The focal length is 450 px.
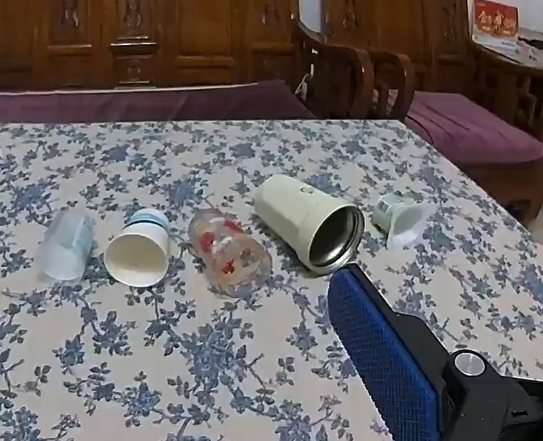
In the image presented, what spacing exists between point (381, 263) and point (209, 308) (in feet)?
0.787

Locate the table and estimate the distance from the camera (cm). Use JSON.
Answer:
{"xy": [151, 415], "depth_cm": 35.5}

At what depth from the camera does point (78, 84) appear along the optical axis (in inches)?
54.24

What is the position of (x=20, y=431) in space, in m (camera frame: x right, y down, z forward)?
(-0.194, 0.190, 0.305)

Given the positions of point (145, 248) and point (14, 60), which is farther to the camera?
point (14, 60)

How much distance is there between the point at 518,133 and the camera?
1361mm

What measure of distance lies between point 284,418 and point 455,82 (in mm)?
1732

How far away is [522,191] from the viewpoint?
1351mm

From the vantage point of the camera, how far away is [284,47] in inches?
60.53

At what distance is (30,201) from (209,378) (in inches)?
15.42

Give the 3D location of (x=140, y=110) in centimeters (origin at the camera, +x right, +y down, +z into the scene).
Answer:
(-37.9, -31.8, 123.4)

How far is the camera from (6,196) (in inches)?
22.95

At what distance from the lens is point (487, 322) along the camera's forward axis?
19.79 inches

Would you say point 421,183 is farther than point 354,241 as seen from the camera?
Yes

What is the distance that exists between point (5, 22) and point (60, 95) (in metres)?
0.359

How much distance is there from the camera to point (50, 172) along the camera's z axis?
665mm

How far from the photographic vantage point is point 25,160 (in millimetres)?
683

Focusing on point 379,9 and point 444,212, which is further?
point 379,9
